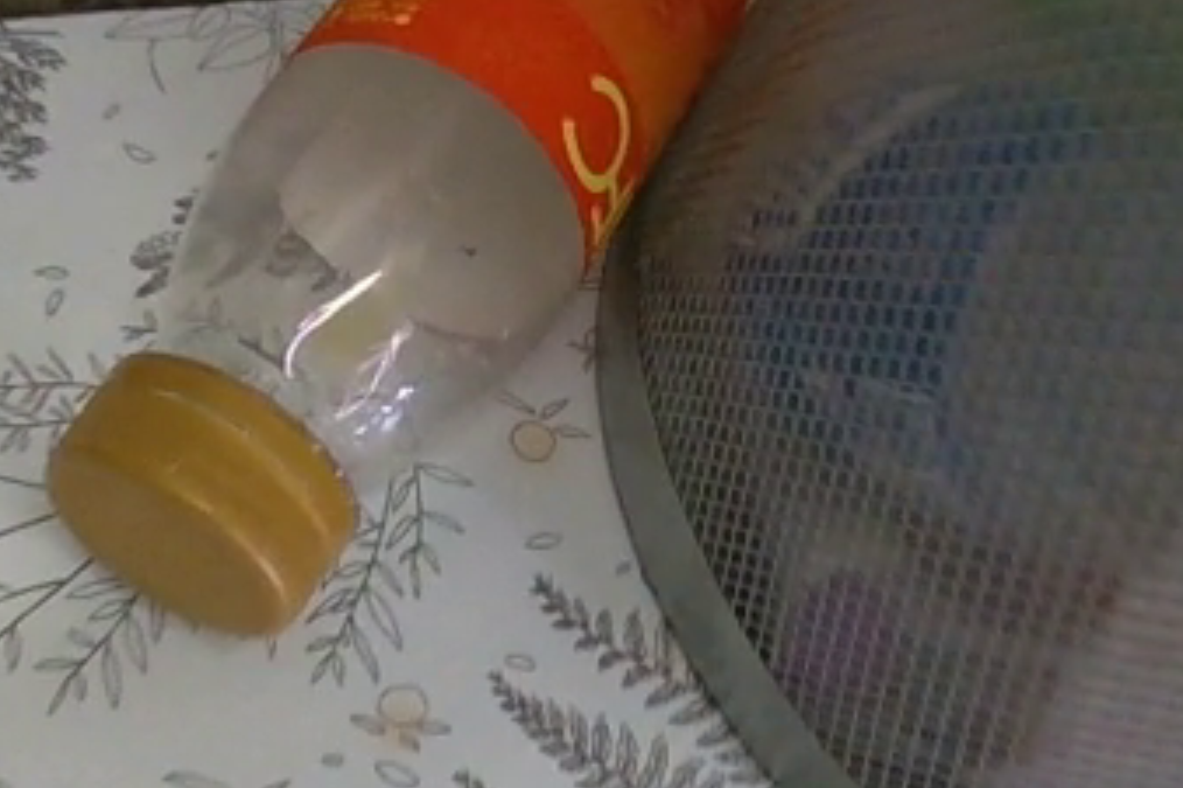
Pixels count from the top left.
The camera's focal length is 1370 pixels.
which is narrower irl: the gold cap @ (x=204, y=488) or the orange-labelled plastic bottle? the gold cap
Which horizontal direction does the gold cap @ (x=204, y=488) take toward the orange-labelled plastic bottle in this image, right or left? right
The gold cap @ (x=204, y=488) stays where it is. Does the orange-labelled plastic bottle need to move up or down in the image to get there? down
